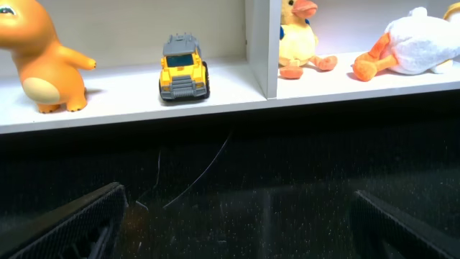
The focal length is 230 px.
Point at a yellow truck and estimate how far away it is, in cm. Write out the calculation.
Position in the image: (183, 68)
Opposite edges: (162, 68), (206, 65)
Apparent span = √((206 − 162)² + (68 − 65)²) = 44 px
Physical span ≈ 5.6 cm
Distance from the camera = focal length × physical span / apparent span = 230 × 5.6 / 44 = 29.3 cm
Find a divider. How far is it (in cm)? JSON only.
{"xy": [261, 43], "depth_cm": 30.3}
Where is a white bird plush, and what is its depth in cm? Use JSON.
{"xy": [413, 43], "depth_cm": 29.3}
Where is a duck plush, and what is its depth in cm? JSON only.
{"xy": [298, 39], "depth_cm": 34.5}
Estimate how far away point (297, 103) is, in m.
0.300
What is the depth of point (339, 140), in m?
0.369
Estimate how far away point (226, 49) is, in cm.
45.6
